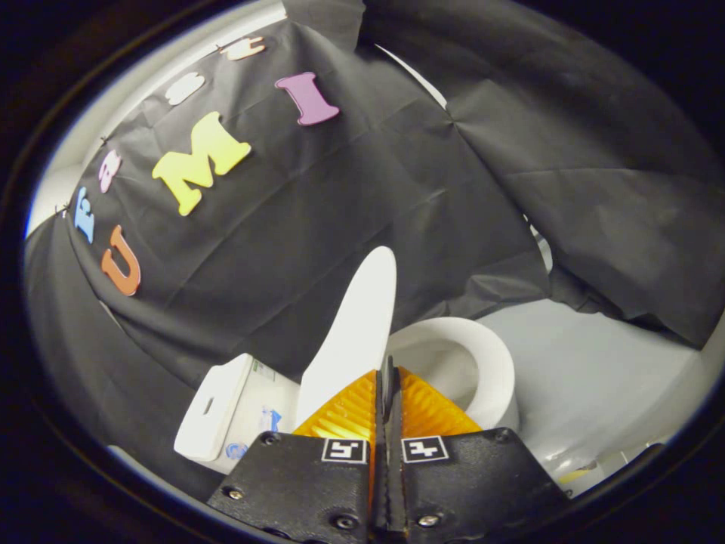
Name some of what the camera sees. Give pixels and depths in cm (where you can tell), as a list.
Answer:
- pale floor [600,370]
- black cloth wall [351,204]: 86.4 cm
- white bowl [491,363]
- white tank [223,408]: 32.5 cm
- lid [359,332]

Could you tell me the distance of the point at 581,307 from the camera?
1.965 feet

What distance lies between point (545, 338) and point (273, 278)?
1.049 m

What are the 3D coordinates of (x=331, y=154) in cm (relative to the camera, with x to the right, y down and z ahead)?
(-12.1, -48.5, 78.0)

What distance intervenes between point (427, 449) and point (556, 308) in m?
0.984

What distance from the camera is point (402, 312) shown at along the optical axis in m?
1.067

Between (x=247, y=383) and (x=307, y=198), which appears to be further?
(x=307, y=198)

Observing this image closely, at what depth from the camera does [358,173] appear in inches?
32.34

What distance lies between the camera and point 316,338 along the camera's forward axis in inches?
41.63

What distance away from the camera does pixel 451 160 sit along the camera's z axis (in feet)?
2.471

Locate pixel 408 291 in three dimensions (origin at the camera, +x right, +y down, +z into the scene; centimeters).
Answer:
(19.8, 9.5, 102.9)

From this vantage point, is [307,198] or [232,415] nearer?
[232,415]

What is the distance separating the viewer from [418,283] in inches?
40.28

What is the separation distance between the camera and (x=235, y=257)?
0.866m

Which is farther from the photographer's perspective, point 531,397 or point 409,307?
point 409,307

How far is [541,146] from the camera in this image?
1.352 feet

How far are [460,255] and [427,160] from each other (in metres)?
0.463

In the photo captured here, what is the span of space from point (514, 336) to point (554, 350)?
19.8 centimetres
